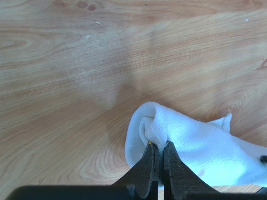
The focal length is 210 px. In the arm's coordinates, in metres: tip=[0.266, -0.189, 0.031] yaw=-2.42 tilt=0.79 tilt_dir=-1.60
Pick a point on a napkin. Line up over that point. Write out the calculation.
Napkin: at (206, 149)
Going straight down, the gripper lands at: (143, 135)
Offset right in the image ≈ 0.040 m
Offset up in the image ≈ -0.011 m
Image right, in the arm's axes = (cos(yaw), sin(yaw)) = (cos(-2.42), sin(-2.42)) = (-0.751, -0.661)
Image up, in the arm's axes = (-sin(yaw), cos(yaw)) = (0.661, -0.751)
Move = offset right × image right + offset up × image up = 0.040 × (-0.751, -0.661) + (-0.011) × (0.661, -0.751) = (-0.037, -0.018) m
Target = tip + move = (0.266, -0.189) + (-0.037, -0.018) = (0.229, -0.207) m
Length of the move = √((-0.037)² + (-0.018)²) = 0.041 m
Lined up before the move (within 0.02 m)? 0.041 ≥ 0.02, so no
